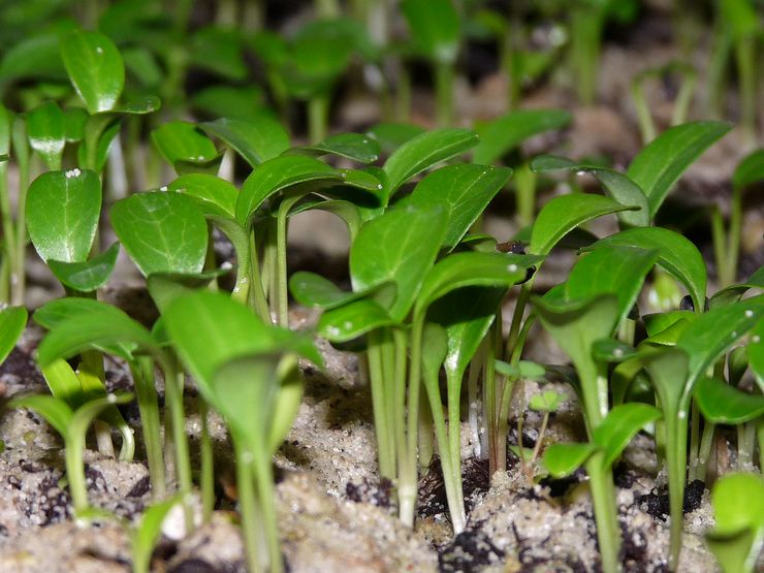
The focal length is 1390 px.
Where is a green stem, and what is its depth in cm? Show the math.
Pixel: (178, 433)
Endpoints: (169, 356), (190, 530)
Span in pixels = √((190 - 169)² + (530 - 356)²) = 175 px
True span ≈ 3.1 cm
Distance from the camera = focal length · true span / span in pixels = 1390 · 3.1 / 175 = 24.6 cm
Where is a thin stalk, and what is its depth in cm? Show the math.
Pixel: (410, 416)
Endpoints: (408, 526), (414, 319)
Span in pixels = √((414 - 408)² + (526 - 319)²) = 207 px
True span ≈ 3.9 cm
Distance from the camera = focal length · true span / span in pixels = 1390 · 3.9 / 207 = 26.2 cm
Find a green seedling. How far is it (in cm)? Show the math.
Pixel: (140, 358)
Endpoints: (68, 298), (190, 523)
Span in pixels = √((190 - 68)² + (523 - 298)²) = 256 px
True span ≈ 4.5 cm
Distance from the camera = focal length · true span / span in pixels = 1390 · 4.5 / 256 = 24.4 cm
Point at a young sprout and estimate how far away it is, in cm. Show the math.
Pixel: (71, 434)
Endpoints: (62, 400), (86, 510)
Span in pixels = √((86 - 62)² + (510 - 400)²) = 113 px
True span ≈ 2.0 cm
Distance from the camera = focal length · true span / span in pixels = 1390 · 2.0 / 113 = 24.6 cm
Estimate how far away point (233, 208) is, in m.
0.281
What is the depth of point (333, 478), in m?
0.281
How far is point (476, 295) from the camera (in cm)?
27.1
